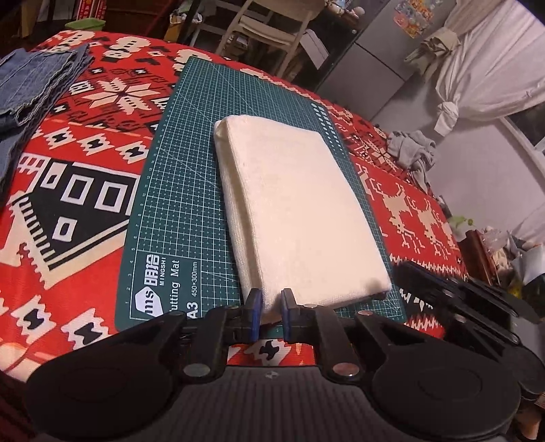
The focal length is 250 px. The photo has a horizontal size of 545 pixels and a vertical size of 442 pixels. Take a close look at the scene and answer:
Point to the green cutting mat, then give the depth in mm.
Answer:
[177,190], 211 mm

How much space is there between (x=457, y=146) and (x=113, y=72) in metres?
1.583

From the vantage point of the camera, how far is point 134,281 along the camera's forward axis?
0.157 metres

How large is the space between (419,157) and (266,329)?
0.549 m

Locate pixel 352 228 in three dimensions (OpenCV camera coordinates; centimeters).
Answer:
(7.6, -0.8, 23.4)

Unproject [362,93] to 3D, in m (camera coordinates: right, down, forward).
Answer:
(0.632, -1.013, 1.491)

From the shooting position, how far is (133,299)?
15.0 centimetres

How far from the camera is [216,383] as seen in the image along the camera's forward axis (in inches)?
2.19

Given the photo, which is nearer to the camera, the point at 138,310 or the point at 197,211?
the point at 138,310

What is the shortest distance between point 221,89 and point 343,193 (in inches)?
9.95

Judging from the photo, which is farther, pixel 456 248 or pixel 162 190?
pixel 456 248

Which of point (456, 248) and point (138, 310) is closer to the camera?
point (138, 310)

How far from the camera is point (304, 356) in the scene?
19.2 centimetres

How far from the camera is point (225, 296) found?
0.185 meters

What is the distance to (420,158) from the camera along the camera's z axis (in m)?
0.520

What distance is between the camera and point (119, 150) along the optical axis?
20.1 cm

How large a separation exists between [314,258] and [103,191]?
182mm

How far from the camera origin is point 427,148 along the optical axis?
21.72 inches
